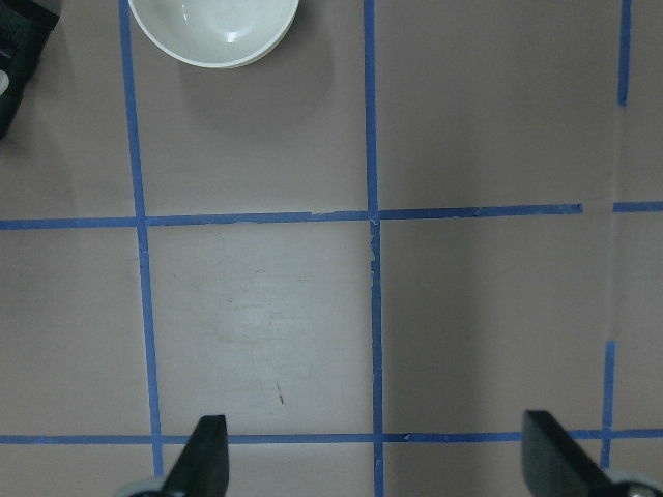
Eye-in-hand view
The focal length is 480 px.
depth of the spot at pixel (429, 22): 18.1 inches
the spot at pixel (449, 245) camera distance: 19.1 inches
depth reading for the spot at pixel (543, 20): 17.9 inches
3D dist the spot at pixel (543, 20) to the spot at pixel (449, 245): 9.1 inches
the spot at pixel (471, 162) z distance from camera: 18.6 inches
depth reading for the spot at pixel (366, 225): 19.1 inches
